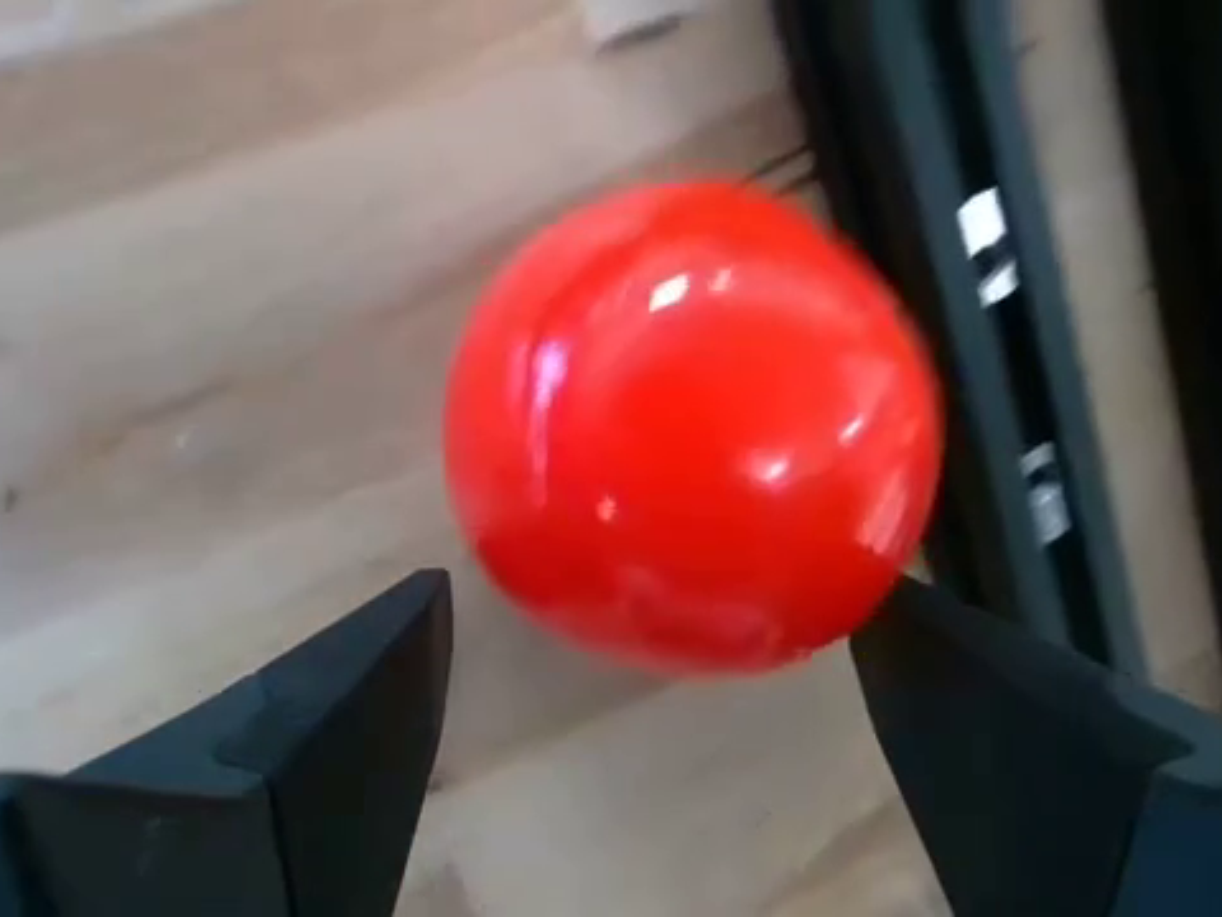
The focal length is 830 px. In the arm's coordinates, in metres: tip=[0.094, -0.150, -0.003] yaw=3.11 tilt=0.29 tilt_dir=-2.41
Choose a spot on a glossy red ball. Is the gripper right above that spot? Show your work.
Glossy red ball: pixel (693, 421)
Where the gripper would land: (661, 605)
Gap right in the picture ≈ -0.005 m (as if seen from straight overhead; perspective puts the point's pixel right of the landing spot)
Gap up in the picture ≈ 0.027 m
Picture right, in the arm's axes = (cos(yaw), sin(yaw)) = (cos(3.11), sin(3.11)) = (-1.000, 0.032)
Picture up, in the arm's axes = (-sin(yaw), cos(yaw)) = (-0.032, -1.000)
Move = gap right · picture right + gap up · picture up = -0.005 · (-1.000, 0.032) + 0.027 · (-0.032, -1.000) = (0.004, -0.027) m
New position = tip + move = (0.094, -0.150) + (0.004, -0.027) = (0.098, -0.177) m
Distance to move = √(0.004² + (-0.027)²) = 0.027 m
Lined up (within 0.02 m)? 0.027 ≥ 0.02, so no
